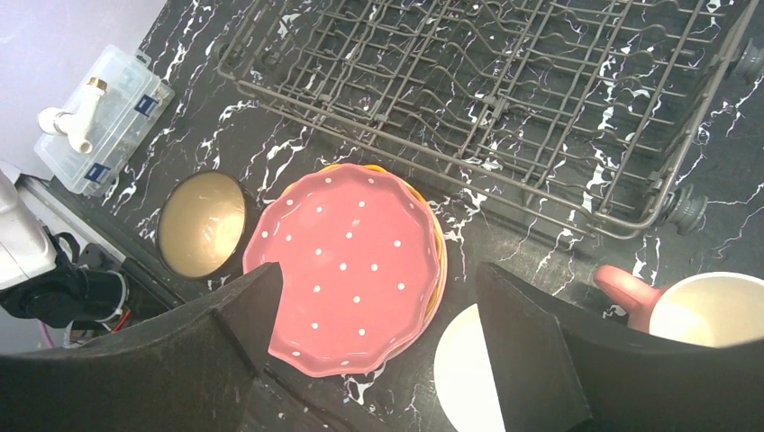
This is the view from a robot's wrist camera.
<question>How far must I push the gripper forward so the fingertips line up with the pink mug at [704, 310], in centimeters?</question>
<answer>5 centimeters</answer>
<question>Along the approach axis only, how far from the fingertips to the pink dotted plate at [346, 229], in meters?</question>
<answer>0.16 meters</answer>
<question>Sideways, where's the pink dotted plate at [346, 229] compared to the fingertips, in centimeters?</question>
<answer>left: 3 centimeters</answer>
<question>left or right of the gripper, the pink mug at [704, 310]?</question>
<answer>right</answer>
